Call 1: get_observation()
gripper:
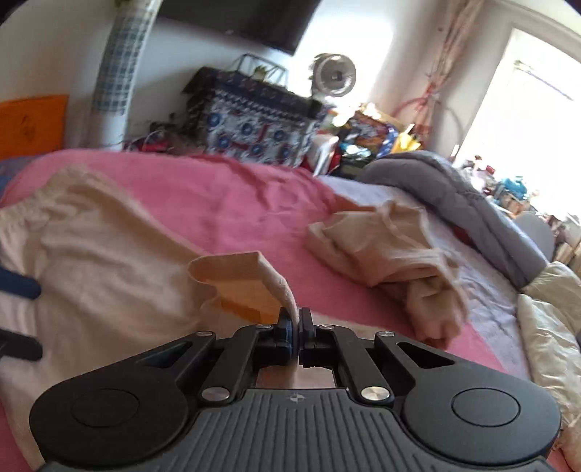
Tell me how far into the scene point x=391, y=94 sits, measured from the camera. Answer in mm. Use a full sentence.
The distance between the camera and point x=391, y=94 comes out to 2082 mm.
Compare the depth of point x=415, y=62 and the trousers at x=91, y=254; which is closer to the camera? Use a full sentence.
Comparing point x=415, y=62 and the trousers at x=91, y=254, the smaller distance from the camera belongs to the trousers at x=91, y=254.
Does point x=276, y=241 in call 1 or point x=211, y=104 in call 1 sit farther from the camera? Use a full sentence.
From the camera's viewpoint, the farther of point x=276, y=241 in call 1 and point x=211, y=104 in call 1 is point x=211, y=104 in call 1.
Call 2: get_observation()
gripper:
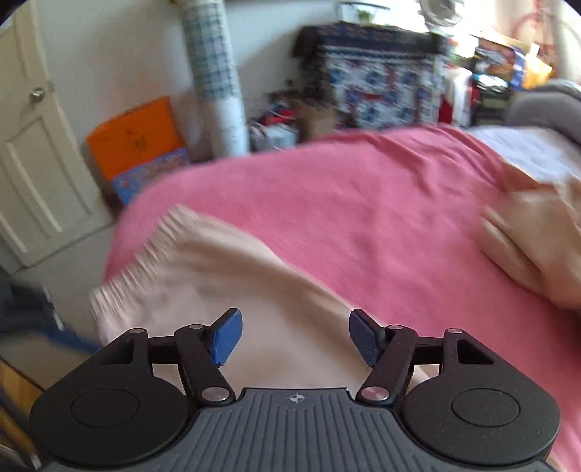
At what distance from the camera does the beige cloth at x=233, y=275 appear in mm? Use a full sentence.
From the lens, the beige cloth at x=233, y=275 is about 190 mm away.
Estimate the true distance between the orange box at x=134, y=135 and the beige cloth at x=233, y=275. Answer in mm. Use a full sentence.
In the real scene, the orange box at x=134, y=135 and the beige cloth at x=233, y=275 are separated by 1157 mm, point to point.
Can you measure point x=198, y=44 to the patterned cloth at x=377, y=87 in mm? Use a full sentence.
The distance of point x=198, y=44 from the patterned cloth at x=377, y=87 is about 816 mm.
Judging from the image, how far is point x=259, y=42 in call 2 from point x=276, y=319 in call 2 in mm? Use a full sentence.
In the real scene, point x=259, y=42 in call 2 and point x=276, y=319 in call 2 are separated by 1294 mm, point to point.
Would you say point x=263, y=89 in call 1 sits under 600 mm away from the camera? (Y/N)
N
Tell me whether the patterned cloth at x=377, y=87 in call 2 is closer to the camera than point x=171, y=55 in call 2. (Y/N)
N
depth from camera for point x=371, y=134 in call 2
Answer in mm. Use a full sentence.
The estimated depth of point x=371, y=134 in call 2 from the camera is 326 mm.
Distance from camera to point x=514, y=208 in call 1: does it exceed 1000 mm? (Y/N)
Y
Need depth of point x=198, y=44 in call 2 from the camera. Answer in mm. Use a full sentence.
The camera sees point x=198, y=44 in call 2 at a depth of 731 mm.
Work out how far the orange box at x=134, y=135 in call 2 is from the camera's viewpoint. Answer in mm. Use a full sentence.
The camera sees the orange box at x=134, y=135 in call 2 at a depth of 965 mm.
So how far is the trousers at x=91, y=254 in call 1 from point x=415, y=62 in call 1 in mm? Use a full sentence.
Measured in 3D, the distance from the trousers at x=91, y=254 in call 1 to point x=415, y=62 in call 1 is 2793 mm.
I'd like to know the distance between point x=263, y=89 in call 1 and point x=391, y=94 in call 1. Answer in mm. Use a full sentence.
Point x=263, y=89 in call 1 and point x=391, y=94 in call 1 are 1506 mm apart.
